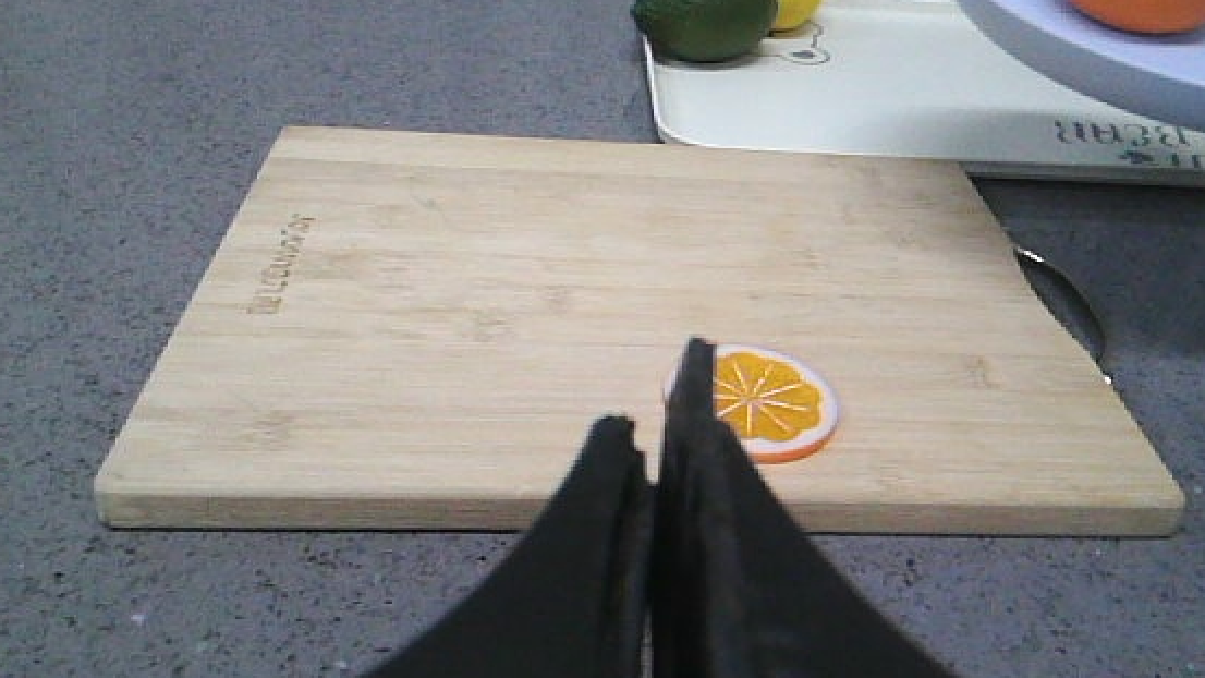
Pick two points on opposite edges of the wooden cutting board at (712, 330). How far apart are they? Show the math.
True size ≈ 32.4 cm
Endpoints: (179, 326), (1068, 334)
Size in pixels = sqrt((1068 - 179)^2 + (334 - 326)^2) = 889 px
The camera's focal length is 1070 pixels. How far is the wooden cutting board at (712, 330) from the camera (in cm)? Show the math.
Distance from the camera = focal length * true size / size in pixels = 1070 * 32.4 / 889 = 39.0 cm
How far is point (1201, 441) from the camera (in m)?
0.390
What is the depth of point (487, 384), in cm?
35.6
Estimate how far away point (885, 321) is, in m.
0.410
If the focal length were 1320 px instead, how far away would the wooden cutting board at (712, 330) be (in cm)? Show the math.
Distance from the camera = focal length * true size / size in pixels = 1320 * 32.4 / 889 = 48.1 cm
